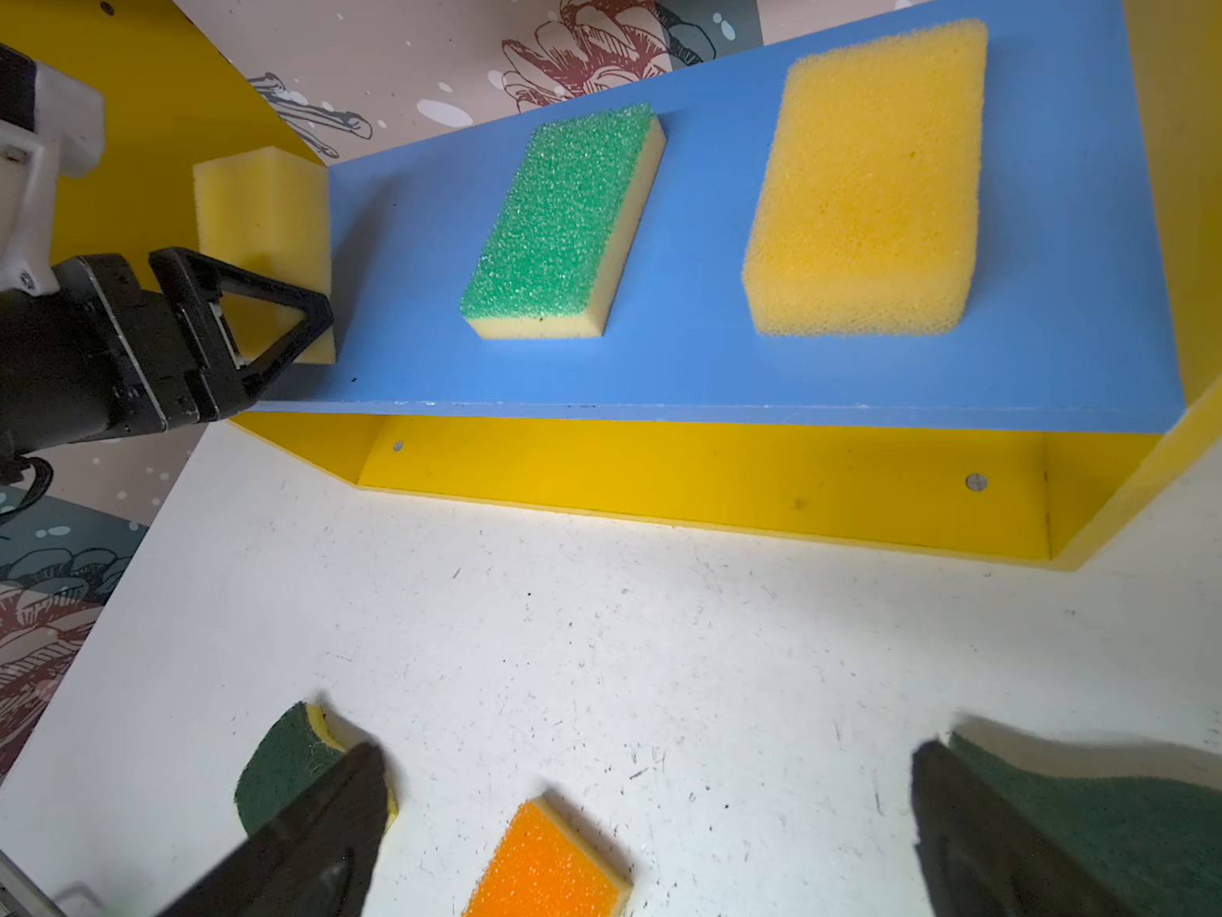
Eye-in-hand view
From end to end, how long is the coarse green-topped sponge near [543, 284]? (in cm) Roughly is fine. Return JSON.
Answer:
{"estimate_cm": 12}
Please estimate how far the orange-topped sponge near [549, 894] lies from the yellow sponge near [864, 234]. (in cm) Roughly is fine. Return JSON.
Answer:
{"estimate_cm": 31}
